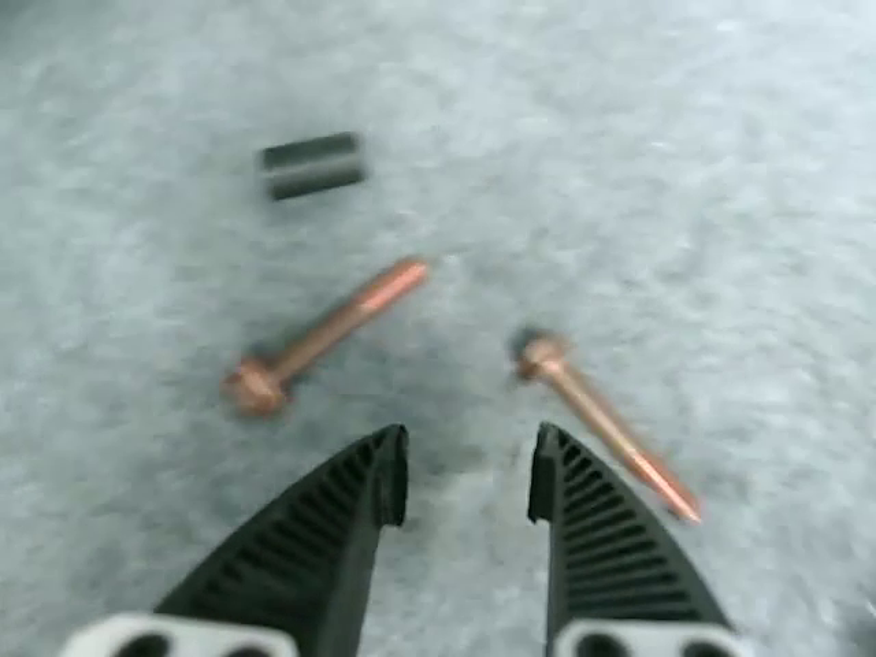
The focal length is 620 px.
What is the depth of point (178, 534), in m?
0.161
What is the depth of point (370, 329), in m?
0.196
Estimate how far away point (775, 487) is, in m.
0.195
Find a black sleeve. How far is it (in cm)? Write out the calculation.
Location: (314, 164)
Edge pixels: (262, 176), (363, 156)
Apparent size = √((363 − 262)² + (176 − 156)²) = 103 px
Physical size ≈ 3.4 cm
Depth = focal length × physical size / apparent size = 620 × 3.4 / 103 = 20.5 cm
